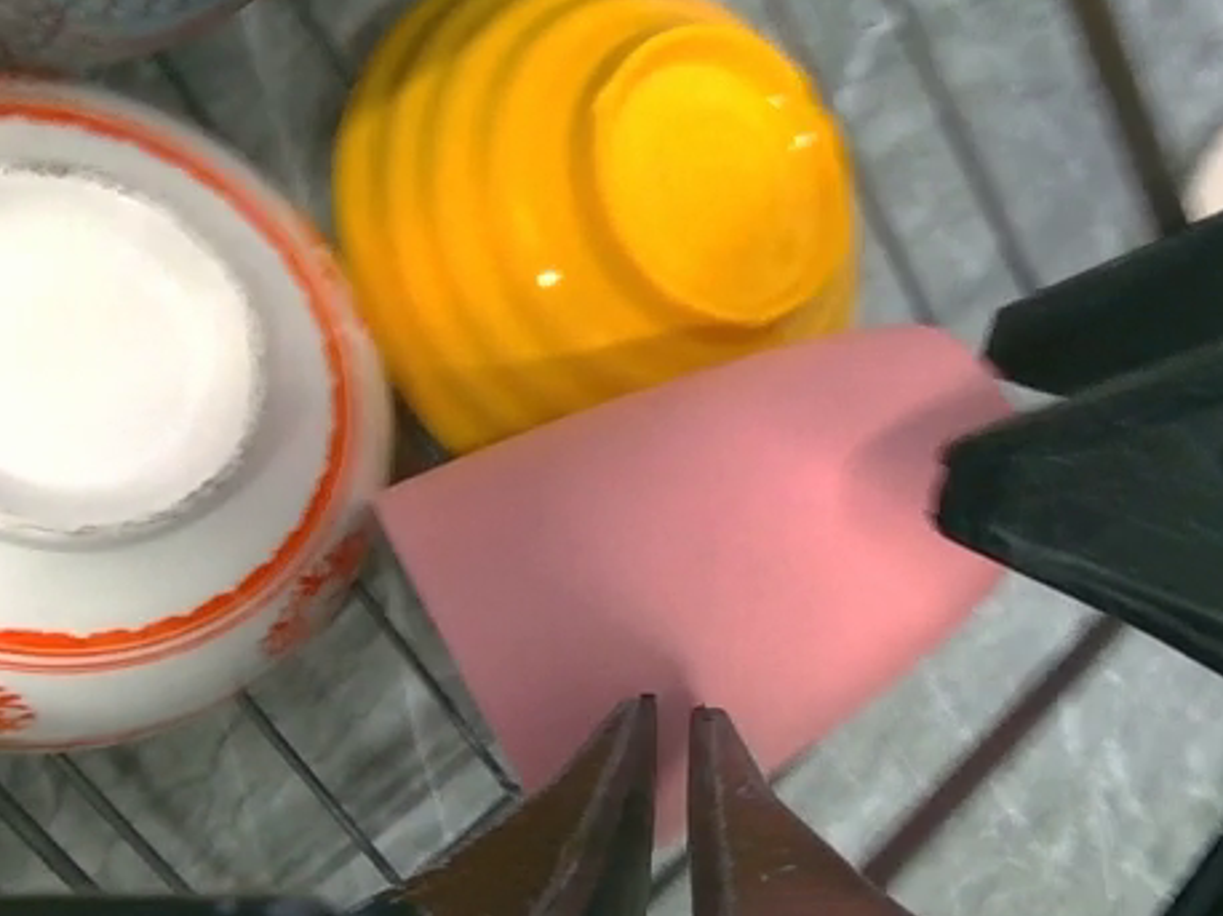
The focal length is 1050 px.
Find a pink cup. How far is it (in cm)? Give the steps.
Position in the image: (711, 540)
Edges: (662, 387), (809, 742)
Apparent size = sqrt((809 - 662)^2 + (742 - 387)^2) = 384 px
Real size ≈ 6.3 cm
Distance from the camera = focal length * real size / apparent size = 1050 * 6.3 / 384 = 17.2 cm
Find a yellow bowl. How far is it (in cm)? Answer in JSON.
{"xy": [594, 180], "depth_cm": 18.7}
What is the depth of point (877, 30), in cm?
31.2
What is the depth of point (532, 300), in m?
0.195
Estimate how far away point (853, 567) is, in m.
0.164
